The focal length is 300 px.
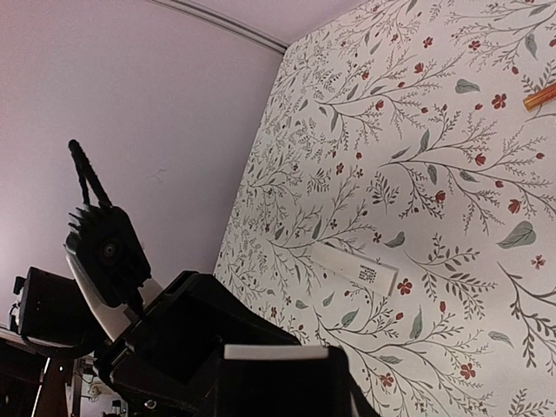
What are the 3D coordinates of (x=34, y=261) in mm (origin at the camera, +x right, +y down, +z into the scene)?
(-647, 145, 590)

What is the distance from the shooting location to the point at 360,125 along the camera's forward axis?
38.8 centimetres

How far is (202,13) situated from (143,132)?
0.360 m

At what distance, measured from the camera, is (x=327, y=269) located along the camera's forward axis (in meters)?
0.376

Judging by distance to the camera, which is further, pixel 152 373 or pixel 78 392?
pixel 78 392

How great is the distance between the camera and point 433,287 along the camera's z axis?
0.779 ft

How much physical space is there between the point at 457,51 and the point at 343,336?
0.350 meters

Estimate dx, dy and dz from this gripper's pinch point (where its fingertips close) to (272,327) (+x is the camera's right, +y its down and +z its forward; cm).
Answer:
(-0.5, 1.0, 5.4)

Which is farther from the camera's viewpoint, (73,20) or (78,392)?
(78,392)

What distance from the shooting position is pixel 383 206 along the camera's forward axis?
0.318 m

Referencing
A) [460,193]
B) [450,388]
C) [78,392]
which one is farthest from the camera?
[78,392]

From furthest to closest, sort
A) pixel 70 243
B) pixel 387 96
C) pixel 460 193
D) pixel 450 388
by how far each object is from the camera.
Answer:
pixel 387 96
pixel 460 193
pixel 450 388
pixel 70 243

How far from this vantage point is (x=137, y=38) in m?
0.626

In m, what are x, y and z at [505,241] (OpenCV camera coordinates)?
(0.179, 0.027, 0.187)

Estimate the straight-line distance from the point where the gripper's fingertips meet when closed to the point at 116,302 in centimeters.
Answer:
10.4

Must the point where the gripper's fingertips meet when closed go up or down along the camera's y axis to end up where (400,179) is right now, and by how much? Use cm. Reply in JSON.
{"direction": "up", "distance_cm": 8.3}

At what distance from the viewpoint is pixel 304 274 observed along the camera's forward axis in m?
0.418

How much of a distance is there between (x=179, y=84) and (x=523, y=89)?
0.731 m

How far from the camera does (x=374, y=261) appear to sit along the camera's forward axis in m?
0.309

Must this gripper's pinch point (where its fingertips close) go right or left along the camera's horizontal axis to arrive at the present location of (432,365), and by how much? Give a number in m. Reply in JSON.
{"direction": "right", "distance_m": 0.133}

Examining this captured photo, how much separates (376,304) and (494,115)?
0.222 metres

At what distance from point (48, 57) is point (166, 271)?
0.665m

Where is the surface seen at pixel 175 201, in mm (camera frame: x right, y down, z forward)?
(-272, -14, 744)

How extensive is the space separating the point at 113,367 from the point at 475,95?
36.7cm

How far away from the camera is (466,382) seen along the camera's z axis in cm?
17.7

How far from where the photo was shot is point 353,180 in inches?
14.85
